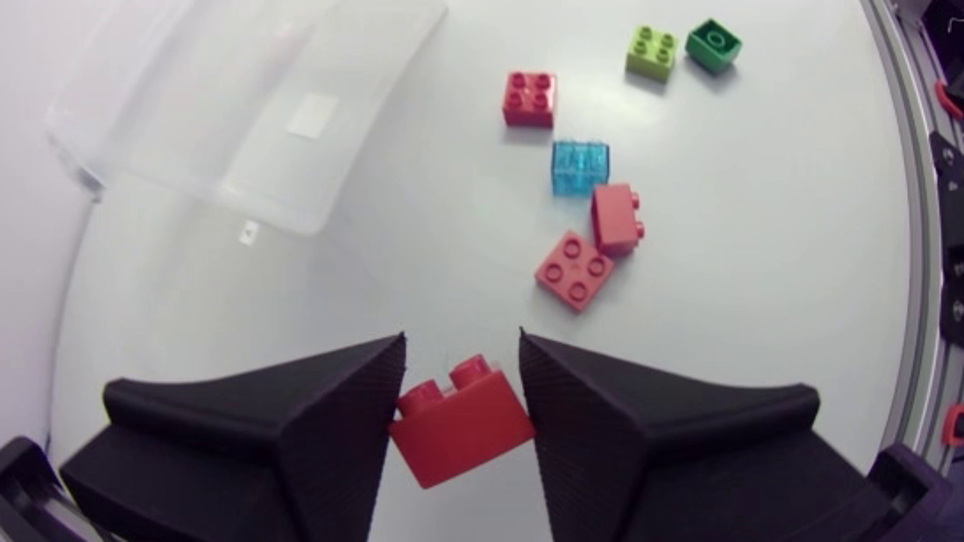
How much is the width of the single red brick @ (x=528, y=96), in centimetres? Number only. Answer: 3.1
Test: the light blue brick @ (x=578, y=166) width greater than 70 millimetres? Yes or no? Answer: No.
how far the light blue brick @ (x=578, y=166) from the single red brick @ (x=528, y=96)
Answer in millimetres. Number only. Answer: 63
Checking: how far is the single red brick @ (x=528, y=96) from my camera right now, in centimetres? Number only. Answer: 23.5
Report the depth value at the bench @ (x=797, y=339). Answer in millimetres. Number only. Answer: 170
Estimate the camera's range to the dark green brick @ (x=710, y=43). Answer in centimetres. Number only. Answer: 21.6
